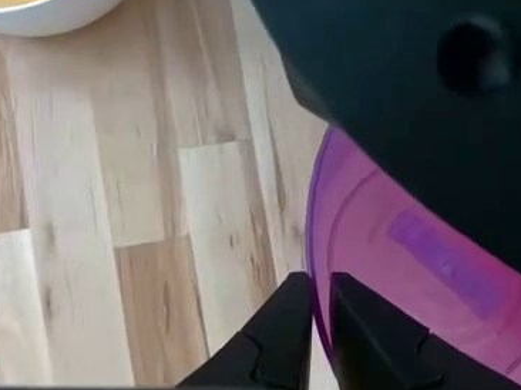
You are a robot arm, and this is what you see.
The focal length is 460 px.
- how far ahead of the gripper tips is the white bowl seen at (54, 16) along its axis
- 6.0 in
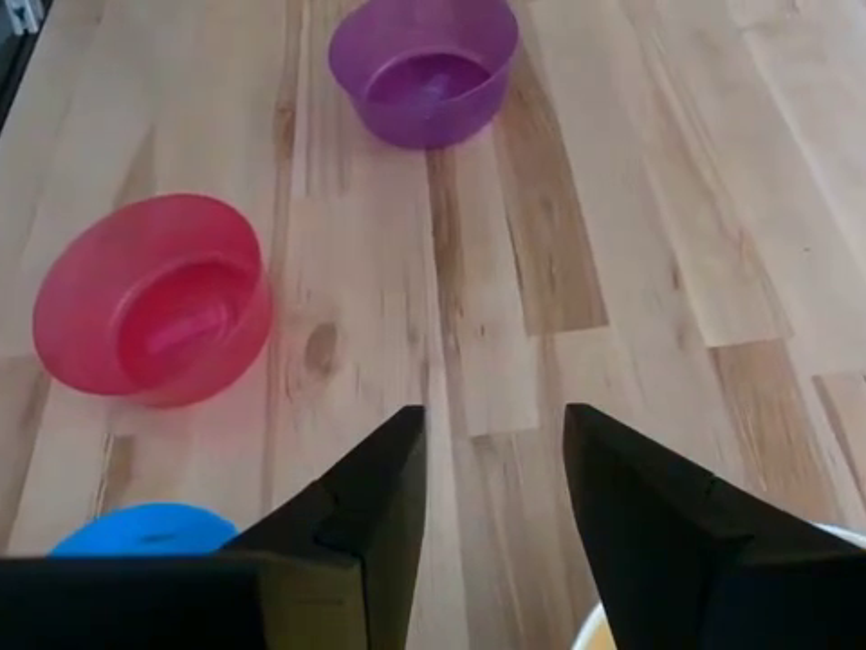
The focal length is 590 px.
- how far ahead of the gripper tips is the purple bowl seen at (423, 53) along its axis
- 14.3 in
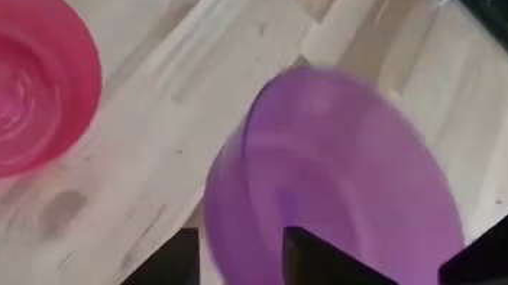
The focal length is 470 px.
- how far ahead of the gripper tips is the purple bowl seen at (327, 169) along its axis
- 4.4 in
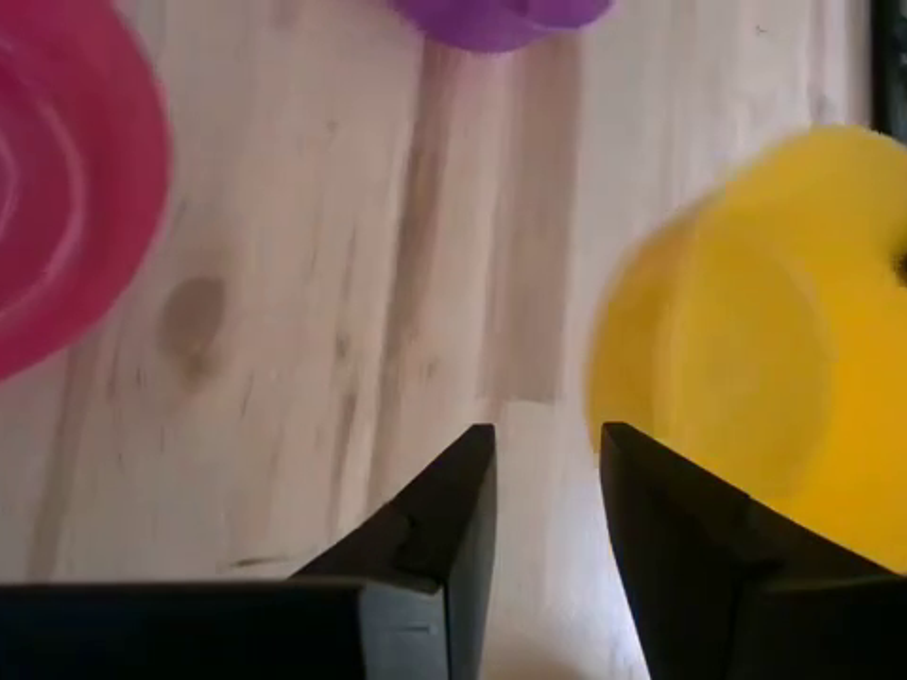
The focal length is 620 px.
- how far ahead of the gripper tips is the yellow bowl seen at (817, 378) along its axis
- 3.0 in
